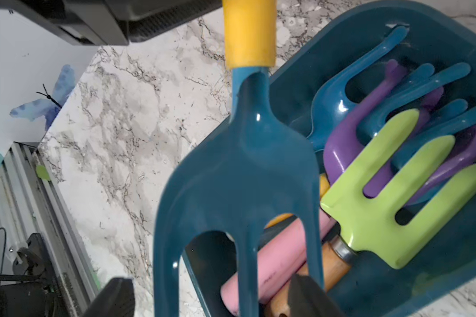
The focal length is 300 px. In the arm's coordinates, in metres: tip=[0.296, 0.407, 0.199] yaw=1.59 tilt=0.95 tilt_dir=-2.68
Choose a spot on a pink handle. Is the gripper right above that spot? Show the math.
Pink handle: pixel (280, 254)
Spot straight below the gripper: (322, 267)
Error right in the image: about -0.021 m
Error up in the image: about 0.009 m
Image right, in the arm's axes = (cos(yaw), sin(yaw)) = (cos(1.59), sin(1.59)) = (-0.019, 1.000)
Image up, in the arm's axes = (-sin(yaw), cos(yaw)) = (-1.000, -0.019)
Move = error right * image right + error up * image up = -0.021 * (-0.019, 1.000) + 0.009 * (-1.000, -0.019) = (-0.009, -0.021) m
New position = tip + move = (0.296, 0.407) + (-0.009, -0.021) = (0.287, 0.386) m
Length of the move = sqrt((-0.009)^2 + (-0.021)^2) = 0.023 m
Lined up (within 0.02 m)? 0.023 >= 0.02, so no
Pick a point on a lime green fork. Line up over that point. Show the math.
Lime green fork: pixel (372, 204)
Spot straight below the gripper: (322, 267)
Error right in the image: about 0.046 m
Error up in the image: about 0.041 m
Image right, in the arm's axes = (cos(yaw), sin(yaw)) = (cos(1.59), sin(1.59)) = (-0.019, 1.000)
Image up, in the arm's axes = (-sin(yaw), cos(yaw)) = (-1.000, -0.019)
Move = error right * image right + error up * image up = 0.046 * (-0.019, 1.000) + 0.041 * (-1.000, -0.019) = (-0.042, 0.045) m
New position = tip + move = (0.296, 0.407) + (-0.042, 0.045) = (0.254, 0.452) m
Length of the move = sqrt((-0.042)^2 + 0.045^2) = 0.062 m
Lined up to begin with (within 0.02 m)? 0.062 >= 0.02, so no
